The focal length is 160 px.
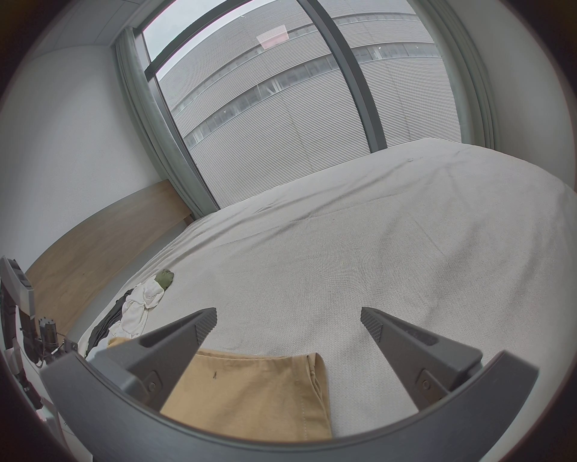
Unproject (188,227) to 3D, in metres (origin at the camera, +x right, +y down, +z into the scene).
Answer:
(-0.821, -0.037, 1.154)

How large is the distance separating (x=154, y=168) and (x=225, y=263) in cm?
142.4

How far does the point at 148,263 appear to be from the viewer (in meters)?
0.734

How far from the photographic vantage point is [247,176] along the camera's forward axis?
1174mm

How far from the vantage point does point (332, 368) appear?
110 millimetres

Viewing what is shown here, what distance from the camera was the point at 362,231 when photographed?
261 mm

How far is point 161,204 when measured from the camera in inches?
40.86

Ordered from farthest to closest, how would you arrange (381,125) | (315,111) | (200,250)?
(315,111) → (381,125) → (200,250)

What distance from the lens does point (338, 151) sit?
3.246ft

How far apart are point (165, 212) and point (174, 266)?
812mm

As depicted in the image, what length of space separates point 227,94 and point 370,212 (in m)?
1.294

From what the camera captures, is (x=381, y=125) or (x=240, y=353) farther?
(x=381, y=125)

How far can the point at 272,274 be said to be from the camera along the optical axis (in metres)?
0.269

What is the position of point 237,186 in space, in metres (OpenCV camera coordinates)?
(-0.415, -0.379, 1.226)

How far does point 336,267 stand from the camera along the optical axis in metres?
0.220

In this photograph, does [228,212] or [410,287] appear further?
[228,212]

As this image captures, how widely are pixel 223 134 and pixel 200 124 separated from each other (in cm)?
24.4

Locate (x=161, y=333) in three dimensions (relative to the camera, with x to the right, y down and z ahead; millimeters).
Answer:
(-54, 43, 47)

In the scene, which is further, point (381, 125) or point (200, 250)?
point (381, 125)

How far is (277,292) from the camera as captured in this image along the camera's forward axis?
22.7 centimetres

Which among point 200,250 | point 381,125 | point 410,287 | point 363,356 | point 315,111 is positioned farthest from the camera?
point 315,111

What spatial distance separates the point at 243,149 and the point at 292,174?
42.3 cm

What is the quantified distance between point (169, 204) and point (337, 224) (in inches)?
53.63
